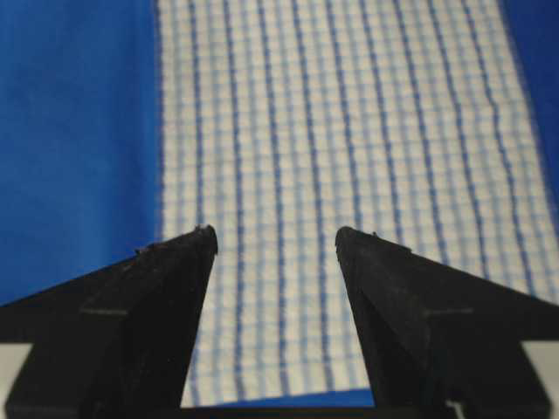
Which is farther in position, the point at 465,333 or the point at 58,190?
the point at 58,190

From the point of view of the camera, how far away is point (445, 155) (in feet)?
1.321

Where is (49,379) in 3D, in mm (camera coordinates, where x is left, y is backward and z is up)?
(31, -77, -22)

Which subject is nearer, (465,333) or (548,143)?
(465,333)

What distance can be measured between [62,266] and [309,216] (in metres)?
0.165

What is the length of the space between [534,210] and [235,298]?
21.2cm

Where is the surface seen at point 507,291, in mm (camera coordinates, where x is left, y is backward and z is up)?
(-40, -98, -13)

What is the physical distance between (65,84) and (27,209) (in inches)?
4.01

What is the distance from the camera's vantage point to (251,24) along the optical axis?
44.5 cm

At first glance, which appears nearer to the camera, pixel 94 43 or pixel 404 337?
pixel 404 337

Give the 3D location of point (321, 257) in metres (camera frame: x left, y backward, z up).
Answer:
(-0.030, -0.374, -0.026)

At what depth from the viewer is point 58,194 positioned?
1.266 ft

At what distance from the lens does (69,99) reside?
1.360 ft

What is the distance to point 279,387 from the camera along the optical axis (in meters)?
0.343

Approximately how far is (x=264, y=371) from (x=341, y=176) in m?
0.143

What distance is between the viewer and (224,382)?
1.125ft

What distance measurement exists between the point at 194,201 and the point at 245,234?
43 millimetres

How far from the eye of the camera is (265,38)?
1.443 ft

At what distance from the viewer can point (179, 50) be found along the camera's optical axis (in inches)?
17.11

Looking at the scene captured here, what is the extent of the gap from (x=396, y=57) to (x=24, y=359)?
405 millimetres

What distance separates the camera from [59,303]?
9.2 cm
